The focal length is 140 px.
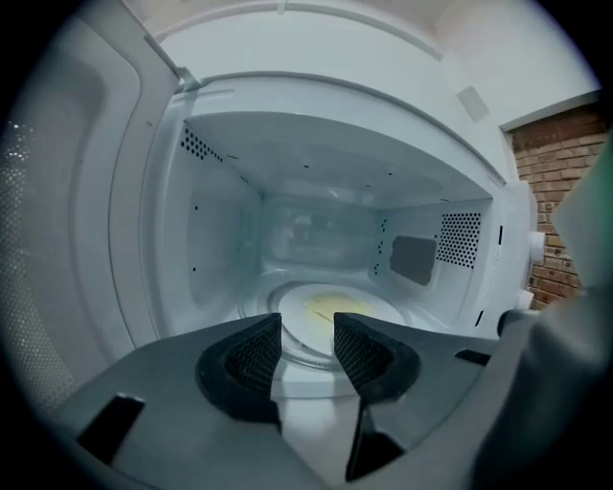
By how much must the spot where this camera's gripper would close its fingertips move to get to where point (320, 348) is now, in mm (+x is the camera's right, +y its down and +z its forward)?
(4, 43, 5)

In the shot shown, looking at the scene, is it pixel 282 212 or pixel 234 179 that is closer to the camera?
pixel 234 179

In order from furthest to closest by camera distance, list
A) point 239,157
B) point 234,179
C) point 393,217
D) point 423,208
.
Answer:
point 393,217, point 423,208, point 234,179, point 239,157

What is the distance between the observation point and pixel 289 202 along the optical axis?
11.65 inches

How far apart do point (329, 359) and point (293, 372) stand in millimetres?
35

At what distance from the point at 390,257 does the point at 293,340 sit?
244mm

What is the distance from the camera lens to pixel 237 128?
0.257 feet

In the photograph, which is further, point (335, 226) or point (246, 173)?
point (335, 226)

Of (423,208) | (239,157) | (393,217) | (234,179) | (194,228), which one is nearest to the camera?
(194,228)

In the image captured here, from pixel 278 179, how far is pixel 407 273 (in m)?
0.26

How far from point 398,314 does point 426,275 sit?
0.07m

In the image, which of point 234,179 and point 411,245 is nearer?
point 234,179

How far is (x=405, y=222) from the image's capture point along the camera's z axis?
23.9cm

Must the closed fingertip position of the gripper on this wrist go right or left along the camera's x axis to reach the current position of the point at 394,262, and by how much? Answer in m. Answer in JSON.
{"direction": "right", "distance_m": 0.162}

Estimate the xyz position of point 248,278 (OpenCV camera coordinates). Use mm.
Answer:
(-100, 58, 231)

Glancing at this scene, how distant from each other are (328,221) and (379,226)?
12.1 centimetres

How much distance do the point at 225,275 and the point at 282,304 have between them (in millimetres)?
80

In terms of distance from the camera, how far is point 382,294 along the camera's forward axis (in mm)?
243

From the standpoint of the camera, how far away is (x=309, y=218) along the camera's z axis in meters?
0.30

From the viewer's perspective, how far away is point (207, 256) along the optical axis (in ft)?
0.39

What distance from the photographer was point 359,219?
1.022ft

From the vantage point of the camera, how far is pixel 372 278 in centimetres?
30.7

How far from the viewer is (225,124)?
0.07m

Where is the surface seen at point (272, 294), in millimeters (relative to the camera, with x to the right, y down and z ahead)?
(-52, 75, 204)

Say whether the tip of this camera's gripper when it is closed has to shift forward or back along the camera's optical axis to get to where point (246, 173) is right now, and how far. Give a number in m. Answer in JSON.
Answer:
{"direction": "forward", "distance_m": 0.064}

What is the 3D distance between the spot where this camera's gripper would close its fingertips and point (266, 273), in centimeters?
19.6

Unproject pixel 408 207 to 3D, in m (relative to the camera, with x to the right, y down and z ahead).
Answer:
(0.185, -0.067, 0.231)
